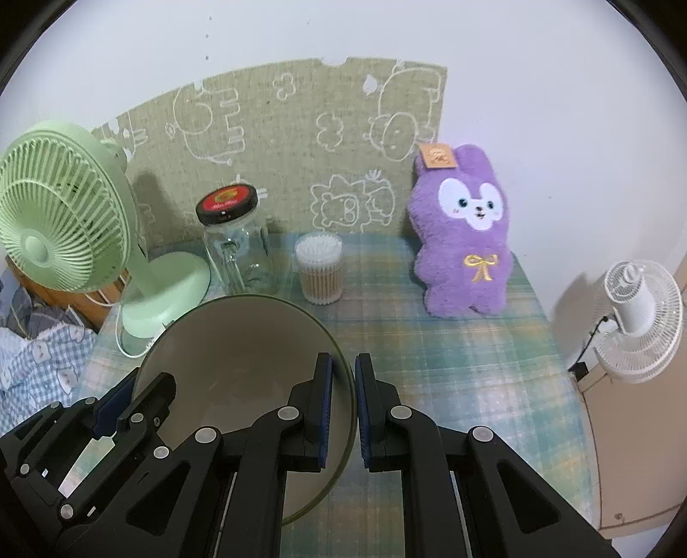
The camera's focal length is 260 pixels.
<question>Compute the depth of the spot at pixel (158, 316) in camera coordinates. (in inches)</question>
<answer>roughly 11.9 inches</answer>
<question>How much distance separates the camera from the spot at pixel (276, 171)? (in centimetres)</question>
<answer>roughly 33.9 centimetres</answer>
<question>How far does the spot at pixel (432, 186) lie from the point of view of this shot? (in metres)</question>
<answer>roughly 0.278 metres</answer>
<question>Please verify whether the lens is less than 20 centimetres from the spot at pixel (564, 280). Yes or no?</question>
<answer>no</answer>
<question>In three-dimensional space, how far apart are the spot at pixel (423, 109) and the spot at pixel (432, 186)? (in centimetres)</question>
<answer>roughly 11.0 centimetres</answer>
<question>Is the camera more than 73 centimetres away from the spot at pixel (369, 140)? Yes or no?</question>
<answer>no</answer>
